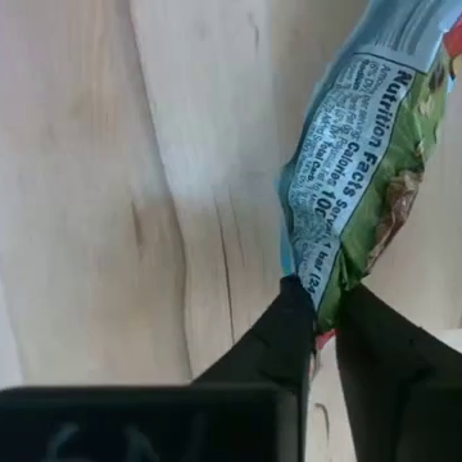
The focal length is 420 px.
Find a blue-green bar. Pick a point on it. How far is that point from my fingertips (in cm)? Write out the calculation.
Where the fingertips would meet: pixel (331, 300), depth: about 10.9 cm
Blue-green bar: pixel (376, 167), depth: about 8.8 cm
Forward = object depth - fingertip depth = 8.8 - 10.9 = -2.1 cm
Right of the fingertips: about 0.8 cm
Down from the fingertips: about -3.2 cm
Distance = sqrt(forward^2 + right^2 + down^2) = sqrt((-2.1)^2 + 0.8^2 + (-3.2)^2) = 3.9 cm
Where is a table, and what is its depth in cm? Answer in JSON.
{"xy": [62, 193], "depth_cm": 12.1}
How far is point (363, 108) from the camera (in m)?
0.088
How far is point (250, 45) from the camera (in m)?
0.112
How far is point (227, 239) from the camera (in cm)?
12.2
